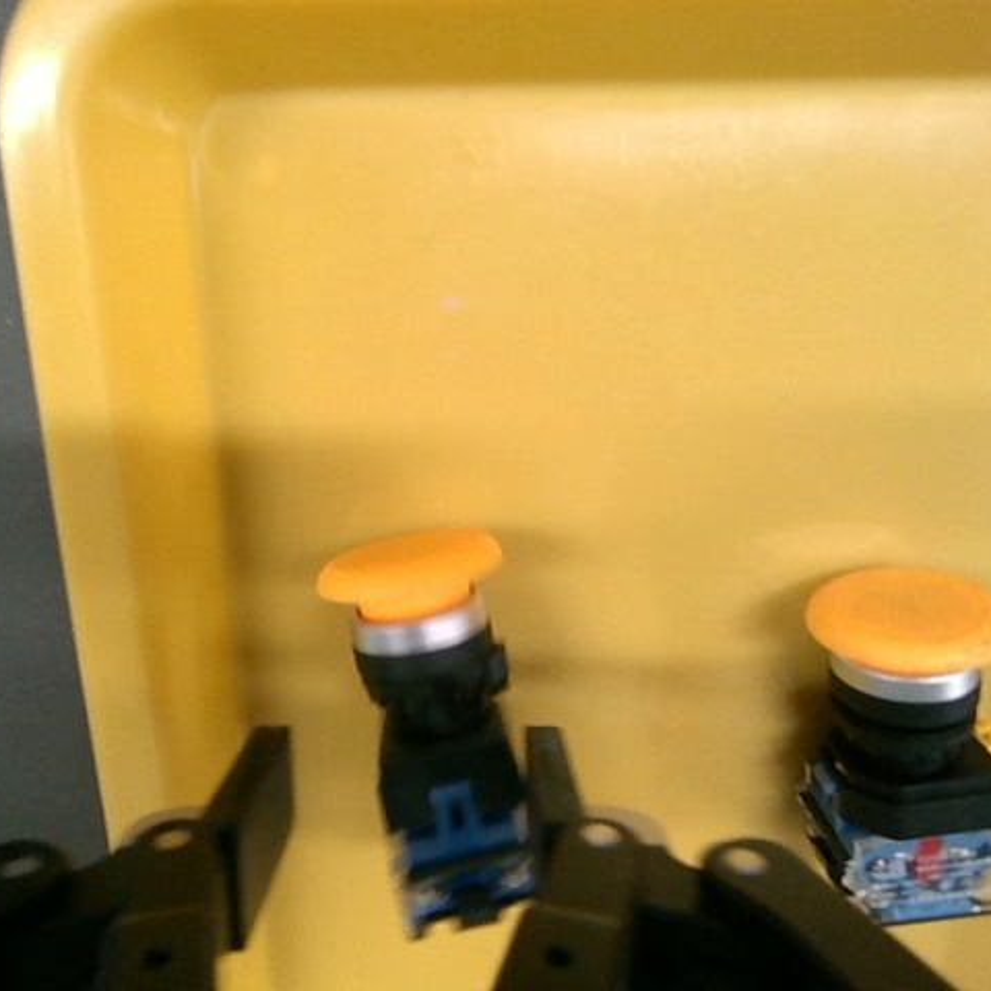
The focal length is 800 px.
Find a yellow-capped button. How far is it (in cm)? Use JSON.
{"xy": [416, 577], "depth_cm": 16.4}
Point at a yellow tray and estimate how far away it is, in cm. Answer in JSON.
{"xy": [690, 298], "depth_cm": 17.1}
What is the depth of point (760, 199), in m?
0.17
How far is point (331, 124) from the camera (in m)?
0.16
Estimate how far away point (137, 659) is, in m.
0.16
